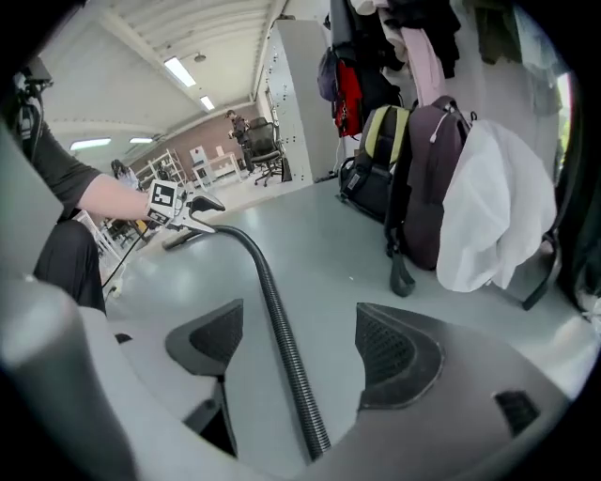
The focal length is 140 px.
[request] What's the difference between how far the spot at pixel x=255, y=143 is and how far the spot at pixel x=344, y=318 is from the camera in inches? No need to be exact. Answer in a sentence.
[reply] From the viewpoint, the spot at pixel x=255, y=143 is farther than the spot at pixel x=344, y=318 by approximately 81 inches.
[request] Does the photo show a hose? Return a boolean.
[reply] true
